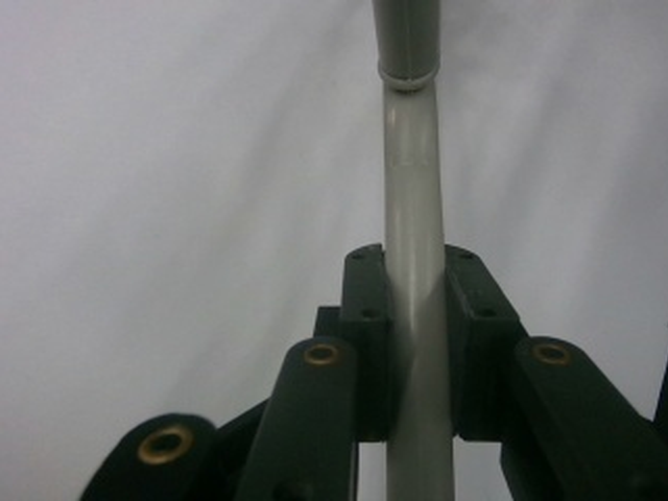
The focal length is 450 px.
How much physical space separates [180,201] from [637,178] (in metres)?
0.224

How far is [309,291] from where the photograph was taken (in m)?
0.199

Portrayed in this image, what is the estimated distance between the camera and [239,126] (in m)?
0.238

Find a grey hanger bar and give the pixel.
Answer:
[414, 209]

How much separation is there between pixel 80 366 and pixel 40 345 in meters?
0.021

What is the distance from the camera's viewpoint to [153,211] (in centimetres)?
22.0

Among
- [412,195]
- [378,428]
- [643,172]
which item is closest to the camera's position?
[378,428]

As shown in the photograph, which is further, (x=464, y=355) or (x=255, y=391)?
(x=255, y=391)

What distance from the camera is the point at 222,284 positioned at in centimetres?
20.3

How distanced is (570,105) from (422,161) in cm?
16.5

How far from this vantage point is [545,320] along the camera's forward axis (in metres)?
0.187

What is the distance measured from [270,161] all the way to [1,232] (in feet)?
0.421

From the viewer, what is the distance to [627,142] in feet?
0.722

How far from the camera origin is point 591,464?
4.8cm

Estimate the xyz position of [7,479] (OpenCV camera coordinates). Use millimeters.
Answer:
(-121, 85, 177)

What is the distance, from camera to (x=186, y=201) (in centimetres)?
22.2

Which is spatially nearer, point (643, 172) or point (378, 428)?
point (378, 428)

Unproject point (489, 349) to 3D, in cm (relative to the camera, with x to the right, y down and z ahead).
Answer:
(2.7, 1.7, 7.6)
